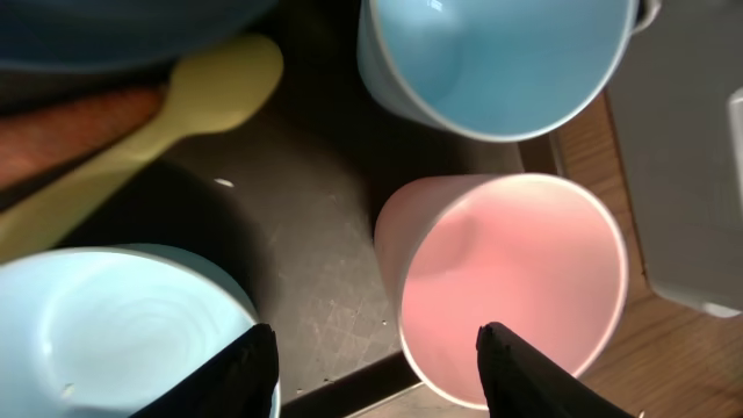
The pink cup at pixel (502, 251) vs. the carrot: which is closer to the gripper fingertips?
pink cup
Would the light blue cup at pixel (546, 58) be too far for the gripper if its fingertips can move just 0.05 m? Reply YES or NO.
YES.
